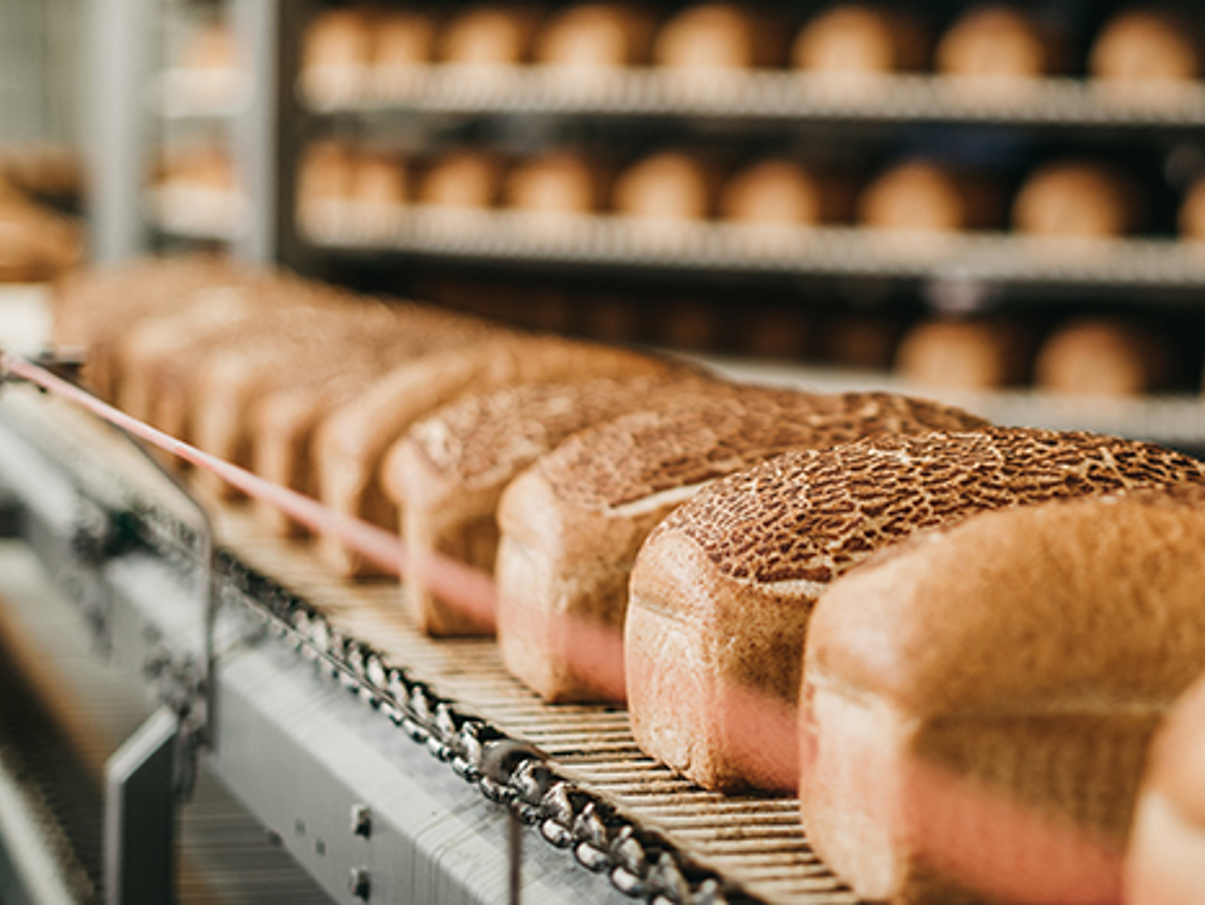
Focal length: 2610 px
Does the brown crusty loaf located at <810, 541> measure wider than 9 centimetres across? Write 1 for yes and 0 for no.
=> 1
